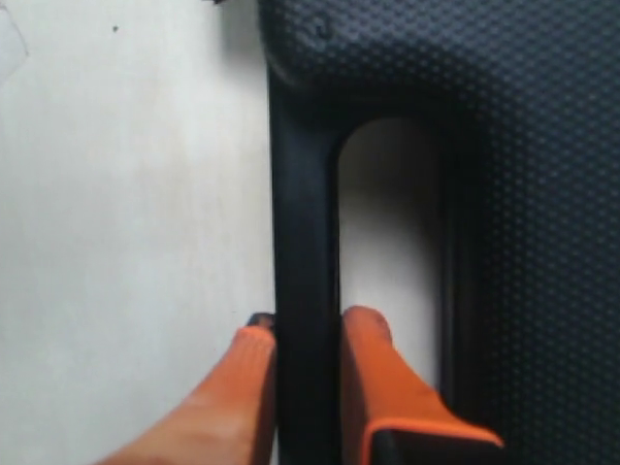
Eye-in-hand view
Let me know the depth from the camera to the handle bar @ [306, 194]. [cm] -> 10.7 cm.
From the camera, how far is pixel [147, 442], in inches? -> 2.7 in.
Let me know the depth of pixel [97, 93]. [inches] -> 5.7 in.
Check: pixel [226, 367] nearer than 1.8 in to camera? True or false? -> False.
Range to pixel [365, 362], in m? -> 0.093 m.
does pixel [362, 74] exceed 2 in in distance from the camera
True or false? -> True.
